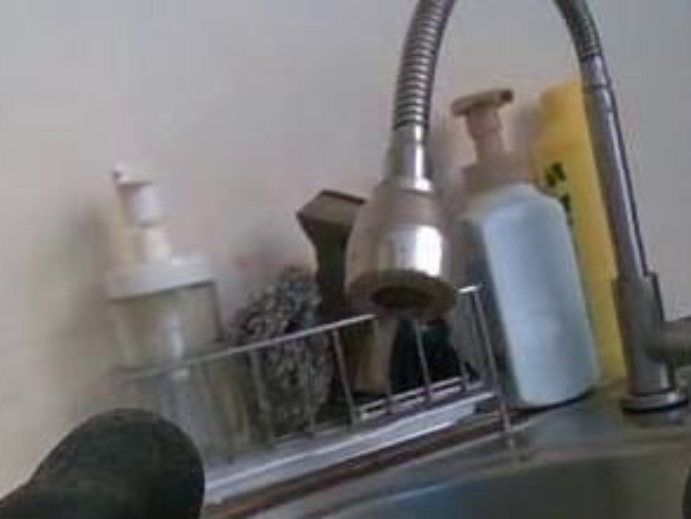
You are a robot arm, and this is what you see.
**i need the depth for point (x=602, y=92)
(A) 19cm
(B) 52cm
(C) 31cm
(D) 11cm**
B

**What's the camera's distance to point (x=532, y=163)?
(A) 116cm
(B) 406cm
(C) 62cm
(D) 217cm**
C

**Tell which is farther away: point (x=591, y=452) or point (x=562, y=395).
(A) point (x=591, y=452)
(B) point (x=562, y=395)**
B

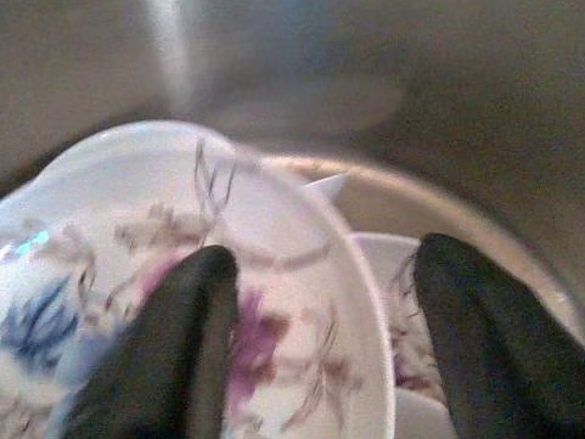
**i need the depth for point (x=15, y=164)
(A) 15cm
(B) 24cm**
B

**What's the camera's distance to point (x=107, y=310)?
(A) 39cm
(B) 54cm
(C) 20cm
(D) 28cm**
C

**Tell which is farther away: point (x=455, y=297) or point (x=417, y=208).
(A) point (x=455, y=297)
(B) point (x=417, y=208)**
B

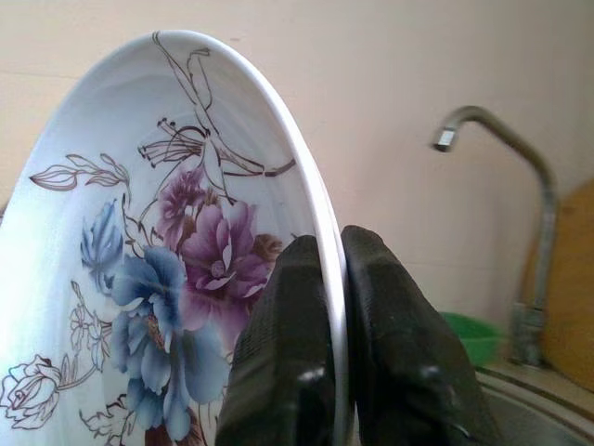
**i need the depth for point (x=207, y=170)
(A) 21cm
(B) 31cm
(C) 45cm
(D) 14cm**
D

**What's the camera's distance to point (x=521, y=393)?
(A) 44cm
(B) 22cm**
A

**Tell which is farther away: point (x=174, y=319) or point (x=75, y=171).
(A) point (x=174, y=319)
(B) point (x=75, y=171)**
B

